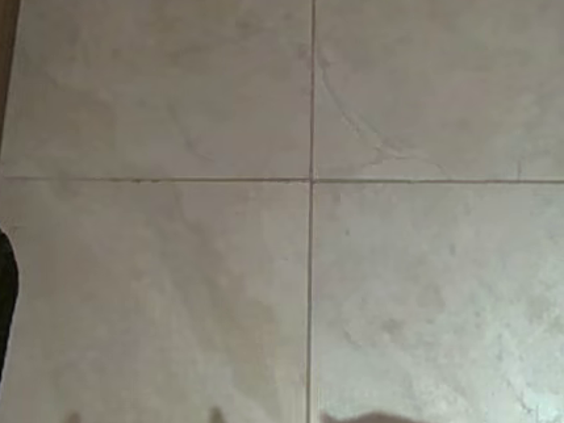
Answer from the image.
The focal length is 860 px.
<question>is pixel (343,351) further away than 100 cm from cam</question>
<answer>No</answer>
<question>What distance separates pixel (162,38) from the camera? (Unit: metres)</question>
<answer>0.89 m</answer>
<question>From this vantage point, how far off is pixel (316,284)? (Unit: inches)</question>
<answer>31 in</answer>
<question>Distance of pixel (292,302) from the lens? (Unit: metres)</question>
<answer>0.78 m</answer>
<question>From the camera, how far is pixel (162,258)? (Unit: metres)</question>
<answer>0.80 m</answer>
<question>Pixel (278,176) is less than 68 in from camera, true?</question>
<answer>Yes</answer>
